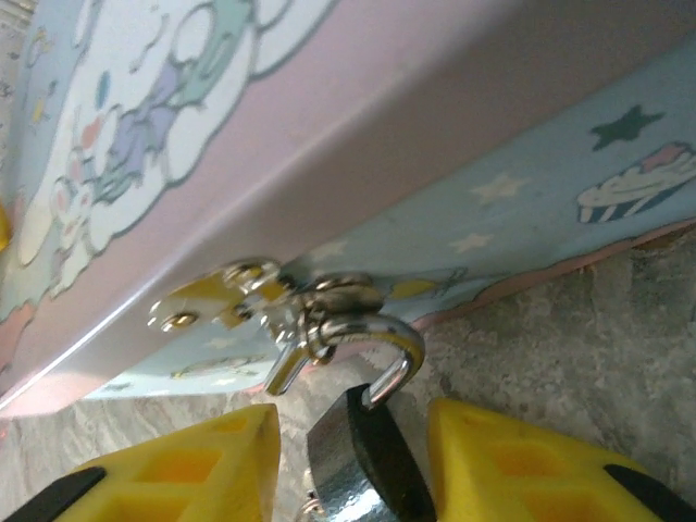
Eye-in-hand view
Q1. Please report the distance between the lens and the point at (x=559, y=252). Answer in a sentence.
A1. Seen from the camera, the point at (x=559, y=252) lies at a depth of 7.5 centimetres.

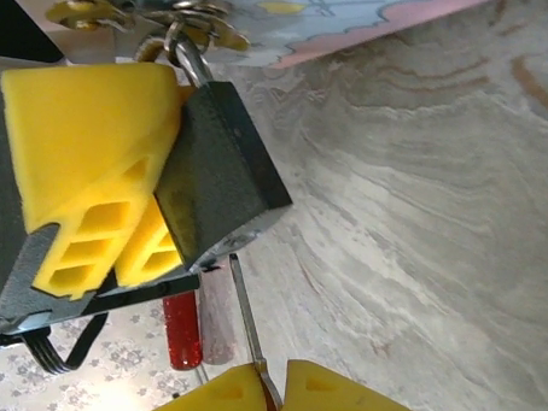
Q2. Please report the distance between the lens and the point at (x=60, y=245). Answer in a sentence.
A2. Seen from the camera, the point at (x=60, y=245) lies at a depth of 10.0 centimetres.

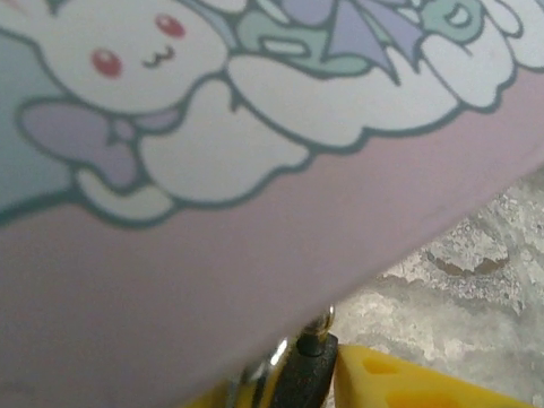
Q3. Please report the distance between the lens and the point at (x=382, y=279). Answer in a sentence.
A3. Seen from the camera, the point at (x=382, y=279) lies at a depth of 13.0 centimetres.

